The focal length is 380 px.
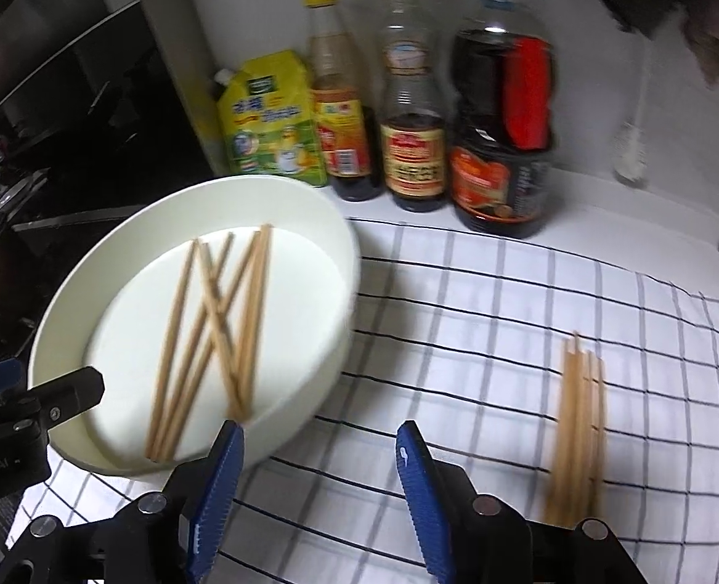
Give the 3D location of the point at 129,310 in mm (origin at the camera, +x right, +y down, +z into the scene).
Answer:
(-225, 12, 324)

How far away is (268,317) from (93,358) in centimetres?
18.0

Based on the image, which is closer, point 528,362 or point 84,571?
point 84,571

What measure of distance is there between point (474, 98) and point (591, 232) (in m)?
0.20

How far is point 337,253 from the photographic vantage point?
11.94 inches

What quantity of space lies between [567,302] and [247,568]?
31.7cm

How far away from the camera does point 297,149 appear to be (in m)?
0.43

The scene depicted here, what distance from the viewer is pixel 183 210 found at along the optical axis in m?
0.36

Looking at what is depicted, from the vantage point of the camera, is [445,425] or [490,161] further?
[490,161]

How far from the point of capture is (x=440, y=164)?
14.01 inches

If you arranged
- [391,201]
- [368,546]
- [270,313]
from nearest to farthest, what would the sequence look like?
1. [368,546]
2. [270,313]
3. [391,201]

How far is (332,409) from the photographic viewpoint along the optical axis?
259 millimetres

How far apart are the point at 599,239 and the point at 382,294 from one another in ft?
0.82

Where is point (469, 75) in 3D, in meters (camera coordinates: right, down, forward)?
(0.093, -0.180, 0.267)

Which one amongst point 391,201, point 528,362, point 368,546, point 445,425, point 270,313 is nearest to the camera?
point 368,546

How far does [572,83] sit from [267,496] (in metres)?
0.46

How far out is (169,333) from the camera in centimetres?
28.8

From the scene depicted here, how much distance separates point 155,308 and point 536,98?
0.38m

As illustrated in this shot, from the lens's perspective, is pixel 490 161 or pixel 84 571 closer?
pixel 84 571

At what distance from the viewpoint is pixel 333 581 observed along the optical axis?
17.8 cm

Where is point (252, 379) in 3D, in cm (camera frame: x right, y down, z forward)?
(-7.5, 6.1, 25.4)

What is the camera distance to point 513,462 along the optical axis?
0.22m

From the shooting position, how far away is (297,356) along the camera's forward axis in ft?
0.87
